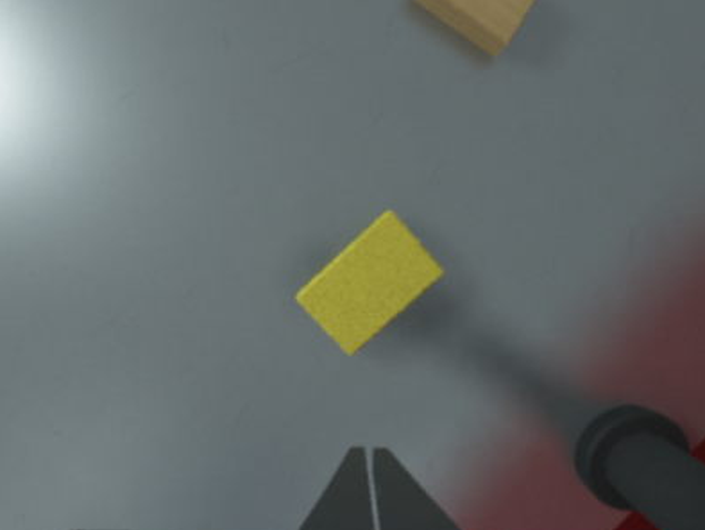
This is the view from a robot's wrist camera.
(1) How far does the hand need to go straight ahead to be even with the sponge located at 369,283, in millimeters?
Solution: Close to 214 mm.
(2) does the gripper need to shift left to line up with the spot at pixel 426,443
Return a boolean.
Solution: false
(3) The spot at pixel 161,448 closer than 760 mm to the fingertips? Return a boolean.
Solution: true
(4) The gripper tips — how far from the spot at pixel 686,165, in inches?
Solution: I'd put it at 15.0 in.
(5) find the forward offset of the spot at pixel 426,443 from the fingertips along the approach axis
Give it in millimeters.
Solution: 247 mm or so.
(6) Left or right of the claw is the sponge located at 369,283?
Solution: That's right.
